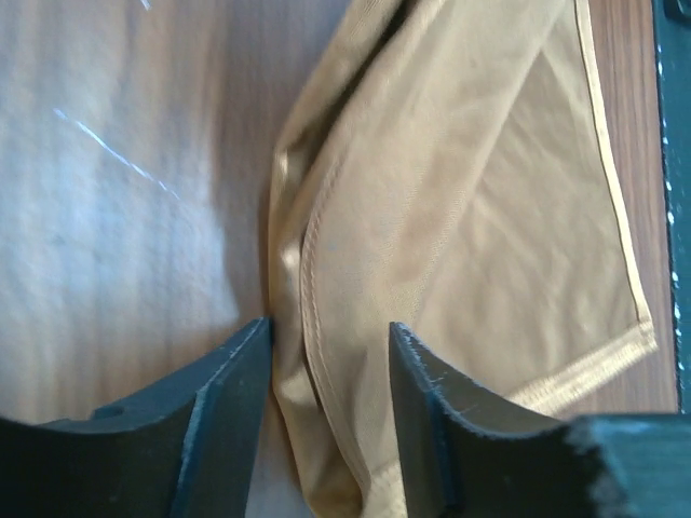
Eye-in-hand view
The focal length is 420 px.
camera range to pixel <315, 165>:
16.0 cm.
sensor-to-pixel <658, 225> distance:
28.9 cm.
camera range to pixel <523, 255>:
22.3 cm.
pixel <647, 147> to pixel <297, 198> straight line:
27.1 cm.
